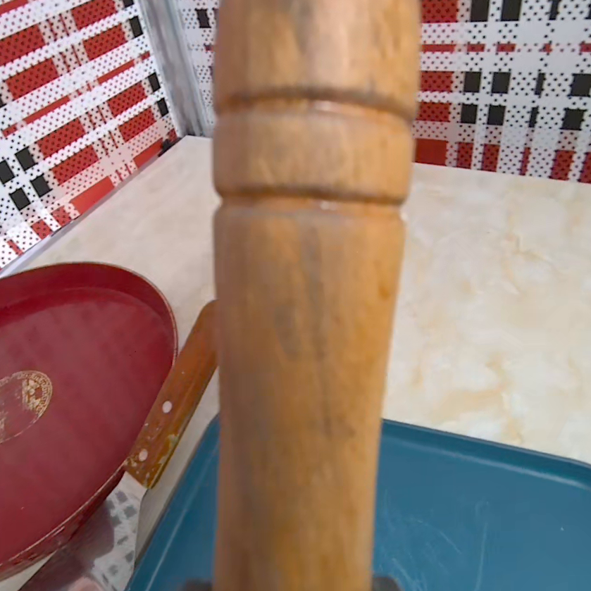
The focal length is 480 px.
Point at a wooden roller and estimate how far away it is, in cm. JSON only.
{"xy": [306, 288], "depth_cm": 6.2}
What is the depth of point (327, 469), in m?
0.067
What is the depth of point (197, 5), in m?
0.648
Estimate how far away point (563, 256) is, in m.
0.416
